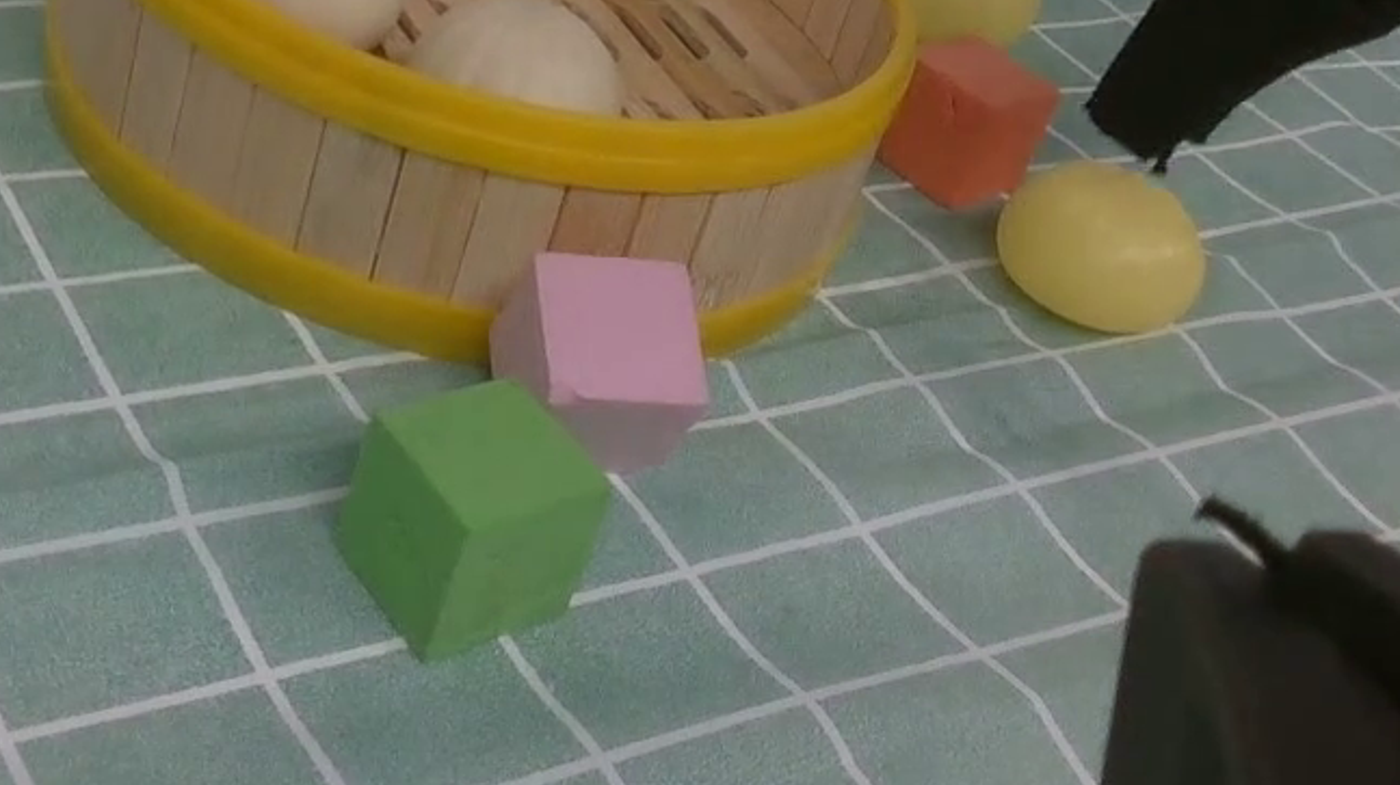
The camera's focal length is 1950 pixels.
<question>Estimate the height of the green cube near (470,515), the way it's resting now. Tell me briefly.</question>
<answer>The green cube near (470,515) stands 3.3 centimeters high.</answer>
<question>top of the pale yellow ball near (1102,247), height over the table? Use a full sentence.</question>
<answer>Measured up from the table, the highest point of the pale yellow ball near (1102,247) is at 3.7 centimeters.</answer>
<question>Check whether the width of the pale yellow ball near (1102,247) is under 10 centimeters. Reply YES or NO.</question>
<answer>YES</answer>
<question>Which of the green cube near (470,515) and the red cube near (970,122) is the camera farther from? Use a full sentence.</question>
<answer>Seen from the camera, of the green cube near (470,515) and the red cube near (970,122) the further one is the red cube.</answer>
